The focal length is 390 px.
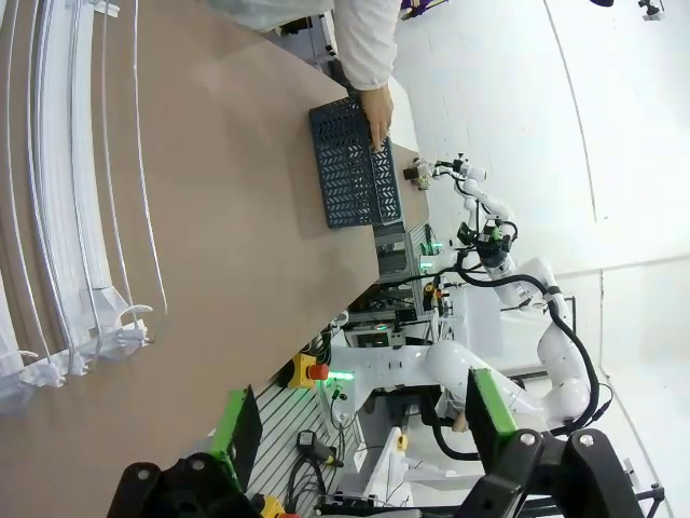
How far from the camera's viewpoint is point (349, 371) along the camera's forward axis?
1039 millimetres

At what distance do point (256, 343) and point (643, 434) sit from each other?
12.416 feet

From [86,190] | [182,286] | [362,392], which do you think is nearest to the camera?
[86,190]

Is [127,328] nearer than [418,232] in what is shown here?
Yes

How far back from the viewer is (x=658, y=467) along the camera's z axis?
7.384 feet

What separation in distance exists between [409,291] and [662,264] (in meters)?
3.034

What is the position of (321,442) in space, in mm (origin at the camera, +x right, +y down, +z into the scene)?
(-81, 426, 956)

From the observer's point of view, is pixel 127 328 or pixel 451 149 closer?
pixel 127 328

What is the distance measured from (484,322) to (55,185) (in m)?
2.708

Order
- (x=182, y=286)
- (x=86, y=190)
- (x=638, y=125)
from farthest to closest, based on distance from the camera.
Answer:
(x=638, y=125) → (x=182, y=286) → (x=86, y=190)

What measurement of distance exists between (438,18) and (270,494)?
4.849m

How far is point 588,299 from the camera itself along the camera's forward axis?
376.8 centimetres

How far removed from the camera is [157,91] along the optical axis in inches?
15.64

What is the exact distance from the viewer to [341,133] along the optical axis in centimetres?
80.8

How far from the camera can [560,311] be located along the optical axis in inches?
36.13

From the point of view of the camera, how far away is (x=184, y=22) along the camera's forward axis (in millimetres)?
433

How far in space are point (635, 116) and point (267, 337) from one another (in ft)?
15.274

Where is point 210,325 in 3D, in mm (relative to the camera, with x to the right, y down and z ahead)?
(-181, 58, 473)

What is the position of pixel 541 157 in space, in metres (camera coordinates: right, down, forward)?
(2.048, -1.328, 3.745)

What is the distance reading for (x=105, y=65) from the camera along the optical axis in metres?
0.316

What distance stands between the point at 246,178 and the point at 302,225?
0.194 meters

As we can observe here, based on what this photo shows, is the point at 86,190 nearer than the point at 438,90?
Yes

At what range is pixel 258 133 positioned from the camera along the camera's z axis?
61.6 cm
